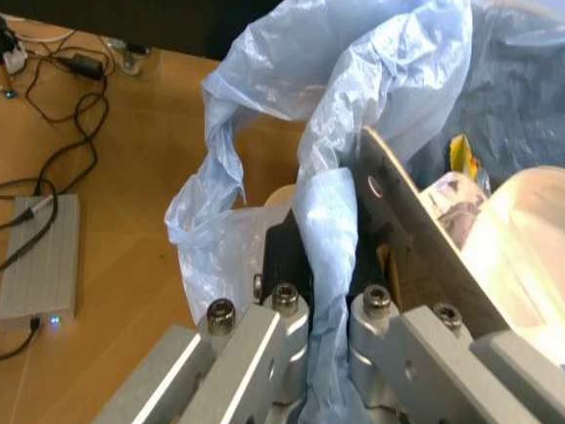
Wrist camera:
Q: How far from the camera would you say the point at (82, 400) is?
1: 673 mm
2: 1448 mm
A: 1: 673 mm
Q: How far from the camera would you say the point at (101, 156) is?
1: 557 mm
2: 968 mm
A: 2: 968 mm
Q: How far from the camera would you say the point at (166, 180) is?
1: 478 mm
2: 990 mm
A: 2: 990 mm
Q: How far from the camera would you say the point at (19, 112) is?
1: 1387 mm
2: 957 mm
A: 2: 957 mm
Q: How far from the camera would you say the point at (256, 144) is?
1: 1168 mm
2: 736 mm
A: 1: 1168 mm
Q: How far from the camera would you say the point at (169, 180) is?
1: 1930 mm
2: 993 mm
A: 2: 993 mm
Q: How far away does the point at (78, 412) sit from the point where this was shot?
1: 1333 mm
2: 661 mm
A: 2: 661 mm
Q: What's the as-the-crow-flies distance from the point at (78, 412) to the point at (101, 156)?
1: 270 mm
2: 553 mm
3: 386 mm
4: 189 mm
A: 2: 553 mm
